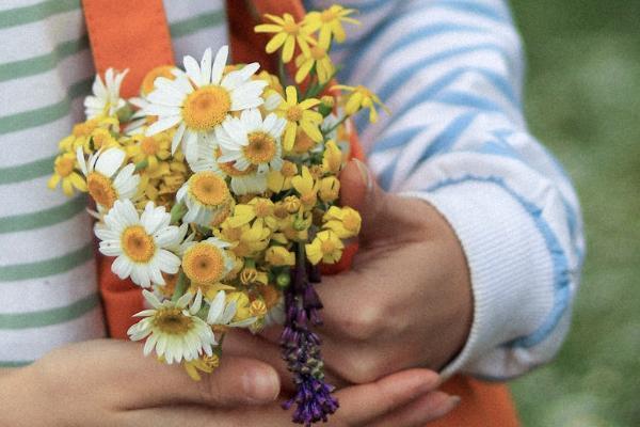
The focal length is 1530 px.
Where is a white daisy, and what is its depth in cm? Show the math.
Position in the image: (202, 99)
Endpoints: (147, 130), (258, 66)
Apparent size = √((258 − 147)² + (130 − 66)²) = 128 px
Actual size ≈ 4.7 cm
Depth = focal length × actual size / apparent size = 1530 × 4.7 / 128 = 56.2 cm
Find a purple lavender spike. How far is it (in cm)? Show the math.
Position in the image: (306, 347)
Endpoints: (300, 247), (310, 424)
Apparent size = √((310 − 300)² + (424 − 247)²) = 177 px
Actual size ≈ 6.9 cm
Depth = focal length × actual size / apparent size = 1530 × 6.9 / 177 = 59.6 cm
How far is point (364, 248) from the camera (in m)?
0.71
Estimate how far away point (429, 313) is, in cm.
70.2
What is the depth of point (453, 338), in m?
0.73
